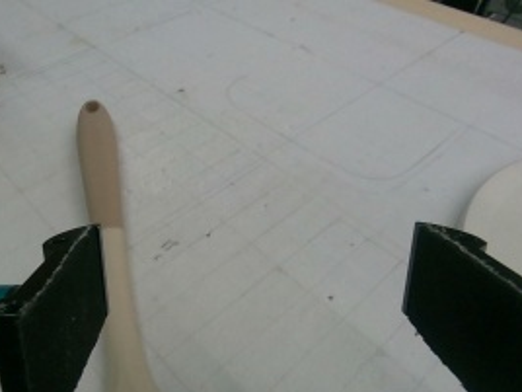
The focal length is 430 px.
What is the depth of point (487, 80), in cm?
31.7
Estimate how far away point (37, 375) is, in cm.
7.1
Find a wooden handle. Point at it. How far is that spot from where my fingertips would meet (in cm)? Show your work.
Where the fingertips would meet: pixel (245, 258), depth ≈ 11.2 cm
Wooden handle: pixel (96, 129), depth ≈ 27.2 cm
Forward = object depth − fingertip depth = 27.2 − 11.2 = 16.0 cm
Right of the fingertips ≈ -8.3 cm
Down from the fingertips ≈ -7.3 cm
Distance = √(forward² + right² + down²) = √(16.0² + (-8.3)² + (-7.3)²) = 19.4 cm
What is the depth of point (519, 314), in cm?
6.8
